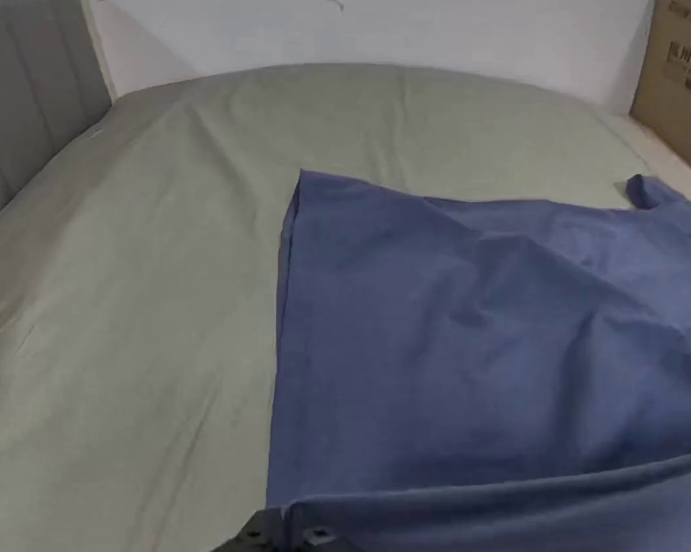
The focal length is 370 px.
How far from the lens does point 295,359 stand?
9.15 inches

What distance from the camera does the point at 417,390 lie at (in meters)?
0.22

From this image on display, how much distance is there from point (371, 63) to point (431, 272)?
2.581ft

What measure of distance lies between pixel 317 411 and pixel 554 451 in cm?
14.9

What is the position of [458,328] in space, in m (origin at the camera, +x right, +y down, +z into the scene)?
(0.079, 0.034, 0.255)

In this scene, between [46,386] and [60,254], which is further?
[60,254]

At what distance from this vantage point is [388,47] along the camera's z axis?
0.85 metres

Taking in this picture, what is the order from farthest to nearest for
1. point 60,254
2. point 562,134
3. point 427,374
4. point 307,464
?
point 562,134 → point 60,254 → point 427,374 → point 307,464

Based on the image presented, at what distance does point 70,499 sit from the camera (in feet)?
0.49

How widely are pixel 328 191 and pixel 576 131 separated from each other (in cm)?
57.3

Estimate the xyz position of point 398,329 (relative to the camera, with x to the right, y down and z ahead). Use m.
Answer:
(0.036, 0.035, 0.252)

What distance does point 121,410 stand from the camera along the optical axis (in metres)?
0.20

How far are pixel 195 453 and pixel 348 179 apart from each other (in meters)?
0.30

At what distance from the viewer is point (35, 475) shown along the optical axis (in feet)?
0.51

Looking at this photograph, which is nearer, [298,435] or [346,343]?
[298,435]

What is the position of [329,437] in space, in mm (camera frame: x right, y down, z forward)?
(-8, 89, 195)

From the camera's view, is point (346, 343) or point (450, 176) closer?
point (346, 343)

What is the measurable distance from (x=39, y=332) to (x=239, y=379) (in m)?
0.19

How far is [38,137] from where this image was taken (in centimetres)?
51.2

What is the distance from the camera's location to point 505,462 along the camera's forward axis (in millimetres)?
186

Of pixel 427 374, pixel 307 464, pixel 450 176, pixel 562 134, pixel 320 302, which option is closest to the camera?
pixel 307 464

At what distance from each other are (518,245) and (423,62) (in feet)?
2.53

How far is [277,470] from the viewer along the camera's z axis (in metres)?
0.18
